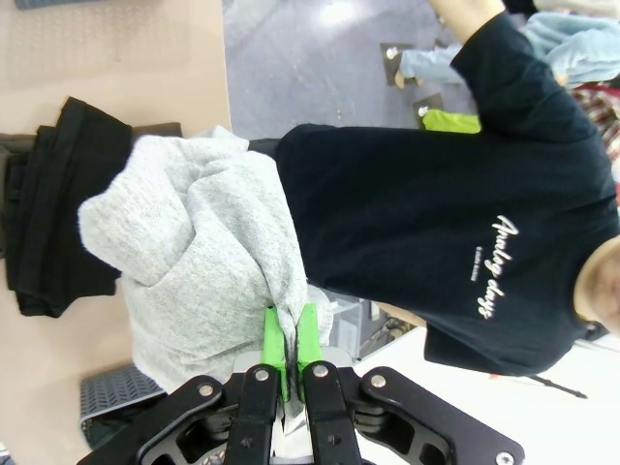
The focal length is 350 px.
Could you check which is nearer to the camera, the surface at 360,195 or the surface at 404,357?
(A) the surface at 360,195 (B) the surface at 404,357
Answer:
(A)
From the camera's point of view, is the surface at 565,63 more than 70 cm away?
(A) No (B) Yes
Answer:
(B)
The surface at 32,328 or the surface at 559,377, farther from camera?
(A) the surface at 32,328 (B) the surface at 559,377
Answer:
(B)
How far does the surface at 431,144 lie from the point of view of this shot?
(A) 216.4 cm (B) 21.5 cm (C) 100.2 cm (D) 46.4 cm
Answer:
(D)
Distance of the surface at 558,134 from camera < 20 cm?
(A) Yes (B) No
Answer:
(B)
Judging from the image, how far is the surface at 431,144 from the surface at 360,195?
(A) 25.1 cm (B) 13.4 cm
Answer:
(B)
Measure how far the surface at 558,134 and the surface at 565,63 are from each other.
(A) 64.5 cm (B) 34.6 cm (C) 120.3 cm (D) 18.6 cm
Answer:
(C)
